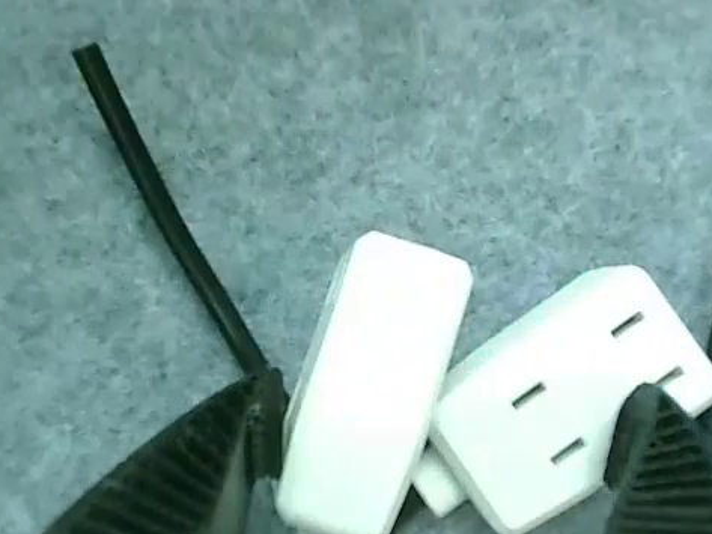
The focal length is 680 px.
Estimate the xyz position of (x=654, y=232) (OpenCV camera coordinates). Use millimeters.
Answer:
(68, -8, 158)

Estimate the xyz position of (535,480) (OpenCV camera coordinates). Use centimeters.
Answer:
(3.4, 4.0, 13.0)

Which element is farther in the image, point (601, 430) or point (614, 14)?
point (614, 14)

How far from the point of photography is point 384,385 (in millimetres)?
125

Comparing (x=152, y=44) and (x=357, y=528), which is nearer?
(x=357, y=528)

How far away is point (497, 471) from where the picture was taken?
130 mm

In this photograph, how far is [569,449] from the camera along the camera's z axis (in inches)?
5.20

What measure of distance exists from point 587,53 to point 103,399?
138 millimetres

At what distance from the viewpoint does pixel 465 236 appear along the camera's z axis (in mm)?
158

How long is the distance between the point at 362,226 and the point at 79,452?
3.15 inches

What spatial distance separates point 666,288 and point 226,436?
4.20 inches

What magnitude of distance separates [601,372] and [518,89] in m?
0.07

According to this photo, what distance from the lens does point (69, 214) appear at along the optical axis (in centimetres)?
15.5

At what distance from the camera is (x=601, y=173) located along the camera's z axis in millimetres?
160

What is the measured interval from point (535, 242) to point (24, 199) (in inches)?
4.65

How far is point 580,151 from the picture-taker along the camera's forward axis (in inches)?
6.31

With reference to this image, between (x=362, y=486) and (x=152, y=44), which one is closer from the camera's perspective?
(x=362, y=486)

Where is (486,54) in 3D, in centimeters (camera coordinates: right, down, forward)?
(3.1, -5.1, 16.3)

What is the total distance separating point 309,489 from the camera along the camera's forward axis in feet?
0.40

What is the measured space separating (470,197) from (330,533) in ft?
0.26

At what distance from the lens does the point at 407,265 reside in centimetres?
12.8
